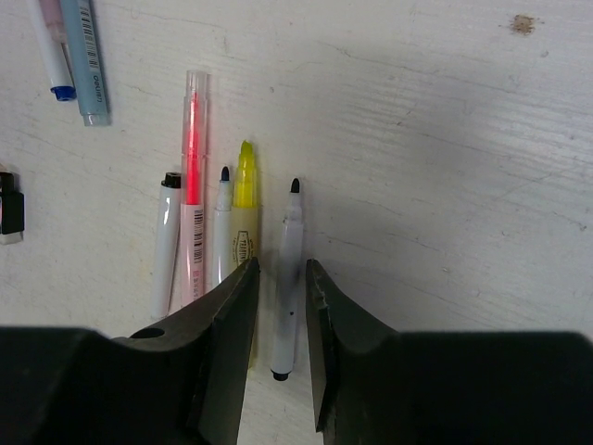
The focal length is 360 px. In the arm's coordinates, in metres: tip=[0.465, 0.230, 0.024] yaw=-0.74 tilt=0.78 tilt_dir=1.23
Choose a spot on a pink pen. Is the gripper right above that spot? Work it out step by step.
Pink pen: at (196, 101)
Where the gripper would land: (281, 268)
Error right in the image ≈ -0.037 m
Error up in the image ≈ 0.068 m
Image right, in the arm's axes = (cos(yaw), sin(yaw)) = (cos(-0.74), sin(-0.74)) = (0.738, -0.674)
Image up, in the arm's axes = (-sin(yaw), cos(yaw)) = (0.674, 0.738)
Move = error right × image right + error up × image up = -0.037 × (0.738, -0.674) + 0.068 × (0.674, 0.738) = (0.019, 0.075) m
Goal = tip + move = (0.465, 0.230) + (0.019, 0.075) = (0.484, 0.305) m
Distance to move = √(0.019² + 0.075²) = 0.077 m
Lined up (within 0.02 m)? 0.077 ≥ 0.02, so no
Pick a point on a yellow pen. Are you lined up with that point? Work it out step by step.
Yellow pen: at (244, 210)
Where the gripper would land: (281, 268)
Error right in the image ≈ -0.015 m
Error up in the image ≈ 0.023 m
Image right, in the arm's axes = (cos(yaw), sin(yaw)) = (cos(-0.74), sin(-0.74)) = (0.738, -0.674)
Image up, in the arm's axes = (-sin(yaw), cos(yaw)) = (0.674, 0.738)
Move = error right × image right + error up × image up = -0.015 × (0.738, -0.674) + 0.023 × (0.674, 0.738) = (0.004, 0.027) m
Goal = tip + move = (0.465, 0.230) + (0.004, 0.027) = (0.469, 0.257) m
Distance to move = √(0.004² + 0.027²) = 0.027 m
Lined up (within 0.02 m)? 0.027 ≥ 0.02, so no
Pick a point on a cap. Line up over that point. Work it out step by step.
Cap: at (171, 181)
Where the gripper would land: (281, 268)
Error right in the image ≈ -0.049 m
Error up in the image ≈ 0.035 m
Image right, in the arm's axes = (cos(yaw), sin(yaw)) = (cos(-0.74), sin(-0.74)) = (0.738, -0.674)
Image up, in the arm's axes = (-sin(yaw), cos(yaw)) = (0.674, 0.738)
Move = error right × image right + error up × image up = -0.049 × (0.738, -0.674) + 0.035 × (0.674, 0.738) = (-0.013, 0.059) m
Goal = tip + move = (0.465, 0.230) + (-0.013, 0.059) = (0.452, 0.289) m
Distance to move = √((-0.013)² + 0.059²) = 0.060 m
Lined up to begin with (within 0.02 m)? 0.060 ≥ 0.02, so no
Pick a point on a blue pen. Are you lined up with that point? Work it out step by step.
Blue pen: at (77, 14)
Where the gripper would land: (281, 268)
Error right in the image ≈ -0.091 m
Error up in the image ≈ 0.105 m
Image right, in the arm's axes = (cos(yaw), sin(yaw)) = (cos(-0.74), sin(-0.74)) = (0.738, -0.674)
Image up, in the arm's axes = (-sin(yaw), cos(yaw)) = (0.674, 0.738)
Move = error right × image right + error up × image up = -0.091 × (0.738, -0.674) + 0.105 × (0.674, 0.738) = (0.004, 0.139) m
Goal = tip + move = (0.465, 0.230) + (0.004, 0.139) = (0.469, 0.369) m
Distance to move = √(0.004² + 0.139²) = 0.139 m
Lined up (within 0.02 m)? 0.139 ≥ 0.02, so no
